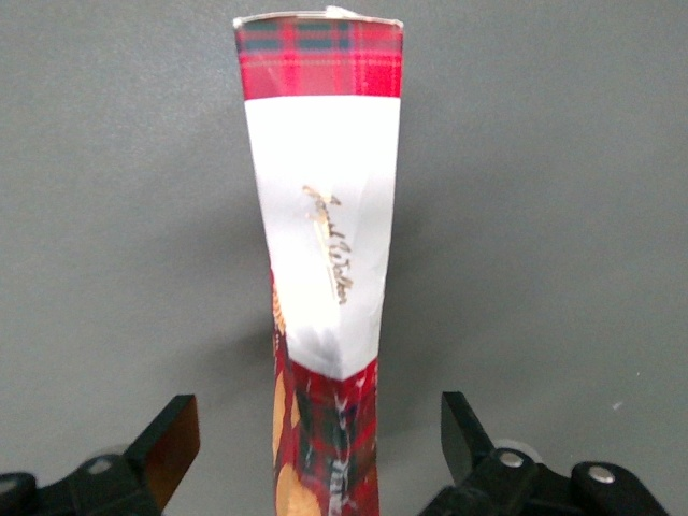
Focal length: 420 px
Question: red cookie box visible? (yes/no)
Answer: Yes.

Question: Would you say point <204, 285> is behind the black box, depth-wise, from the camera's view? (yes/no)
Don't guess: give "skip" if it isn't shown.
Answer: skip

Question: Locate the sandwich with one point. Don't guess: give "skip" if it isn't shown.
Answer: skip

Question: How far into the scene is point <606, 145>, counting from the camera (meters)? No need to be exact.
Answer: 0.22

